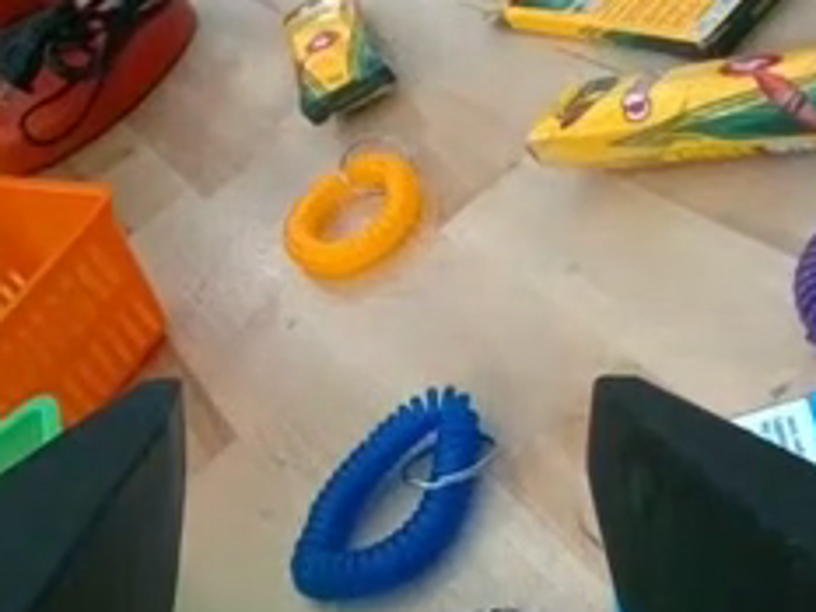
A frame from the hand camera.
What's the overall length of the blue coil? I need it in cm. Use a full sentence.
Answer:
The length of the blue coil is about 5.8cm.
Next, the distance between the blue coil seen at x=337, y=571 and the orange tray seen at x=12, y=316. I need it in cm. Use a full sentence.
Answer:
The Euclidean distance from the blue coil seen at x=337, y=571 to the orange tray seen at x=12, y=316 measures 13.8cm.
